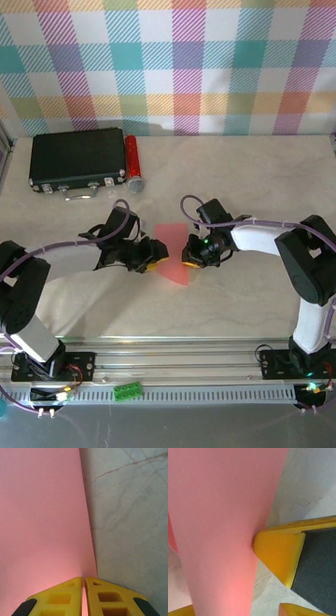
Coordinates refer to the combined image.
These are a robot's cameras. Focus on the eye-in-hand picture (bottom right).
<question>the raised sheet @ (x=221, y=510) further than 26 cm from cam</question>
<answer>No</answer>
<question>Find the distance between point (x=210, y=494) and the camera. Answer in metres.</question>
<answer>0.110 m</answer>
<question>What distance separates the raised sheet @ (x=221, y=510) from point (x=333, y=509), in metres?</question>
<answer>0.177 m</answer>
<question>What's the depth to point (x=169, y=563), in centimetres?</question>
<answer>10.6 cm</answer>
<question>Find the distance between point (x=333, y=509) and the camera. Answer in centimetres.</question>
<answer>25.5 cm</answer>
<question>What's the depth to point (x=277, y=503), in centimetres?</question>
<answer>16.3 cm</answer>
